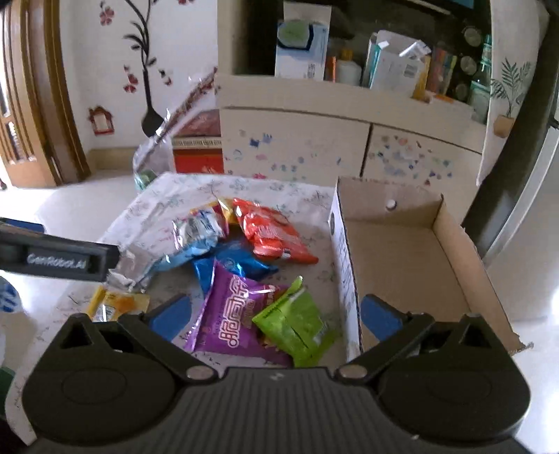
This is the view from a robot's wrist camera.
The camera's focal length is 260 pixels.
Quick one: depth of the orange packet at (273,238)?
Answer:
About 307 mm.
the purple packet at (234,318) further than 300 mm from cam
(Y/N)
Answer:
N.
From where this photo was taken, how far away is the green packet at (297,324)?
Answer:
About 238 mm.
How far does the surface at (115,410) lie from the point of view of this shot?
Answer:
About 37 mm.
How much distance separates the camera from the surface at (139,188)?
Answer:
About 890 mm.
Which object, the surface at (153,89) or the surface at (272,102), has more distance to the camera?
Answer:
The surface at (153,89).
